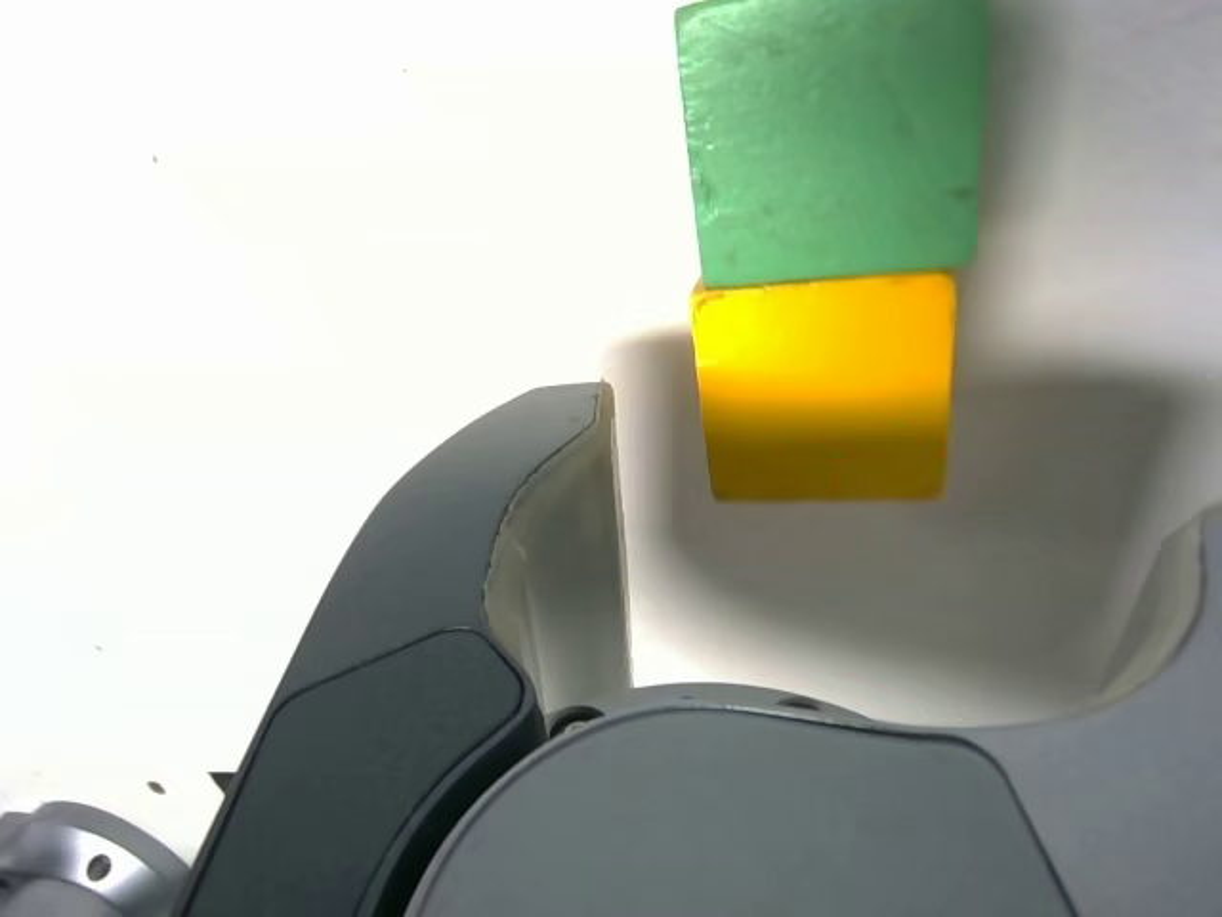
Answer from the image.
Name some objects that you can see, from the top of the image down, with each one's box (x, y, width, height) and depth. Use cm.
- green block: [676, 0, 313, 287], 10.6 cm
- yellow block: [691, 273, 266, 228], 12.0 cm

